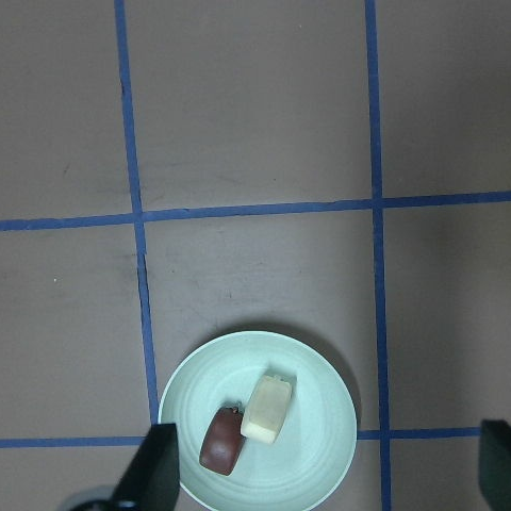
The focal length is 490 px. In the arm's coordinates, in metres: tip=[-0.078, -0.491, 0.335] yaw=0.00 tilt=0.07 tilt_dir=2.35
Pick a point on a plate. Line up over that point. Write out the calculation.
Plate: pixel (290, 474)
Going straight down, the gripper lands at: (319, 293)
Error right in the picture ≈ -0.034 m
Error up in the picture ≈ -0.191 m
Picture right, in the arm's axes = (cos(yaw), sin(yaw)) = (cos(0.00), sin(0.00)) = (1.000, 0.000)
Picture up, in the arm's axes = (-sin(yaw), cos(yaw)) = (0.000, 1.000)
Move = error right * picture right + error up * picture up = -0.034 * (1.000, 0.000) + (-0.191) * (0.000, 1.000) = (-0.034, -0.191) m
Target = tip + move = (-0.078, -0.491) + (-0.034, -0.191) = (-0.112, -0.682) m
Length of the move = sqrt((-0.034)^2 + (-0.191)^2) = 0.194 m
Lined up to begin with (within 0.02 m)? 0.194 >= 0.02, so no
